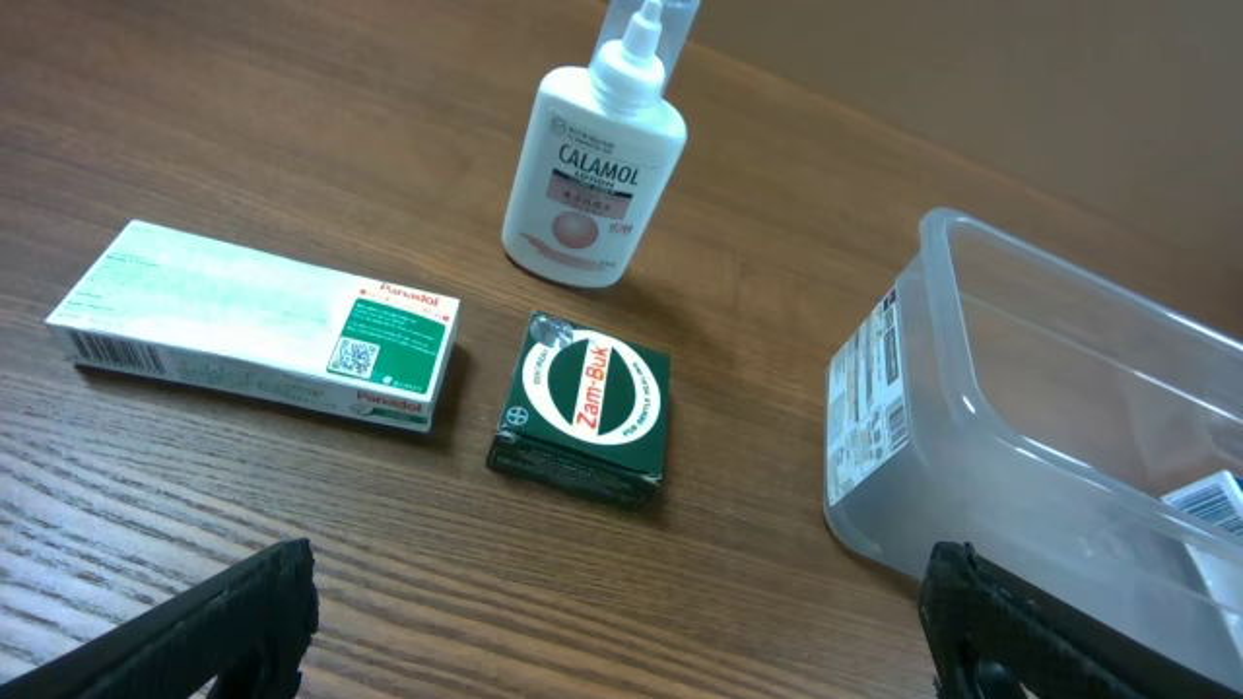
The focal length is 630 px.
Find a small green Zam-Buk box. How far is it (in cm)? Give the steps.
Location: (585, 418)
Edges: (509, 388), (664, 436)
Apparent size = √((664 - 509)² + (436 - 388)²) = 162 px
Physical size ≈ 6.1 cm
Distance from the camera = focal length · physical size / apparent size = 630 · 6.1 / 162 = 23.7 cm
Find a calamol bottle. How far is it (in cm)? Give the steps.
Location: (606, 133)
Edges: (530, 119), (676, 160)
Apparent size = √((676 - 530)² + (160 - 119)²) = 152 px
Physical size ≈ 6.1 cm
Distance from the camera = focal length · physical size / apparent size = 630 · 6.1 / 152 = 25.3 cm
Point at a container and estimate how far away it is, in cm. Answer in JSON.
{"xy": [1055, 410], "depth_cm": 32.5}
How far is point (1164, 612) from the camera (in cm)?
20.8
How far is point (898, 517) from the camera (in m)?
0.230
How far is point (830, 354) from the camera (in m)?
0.344
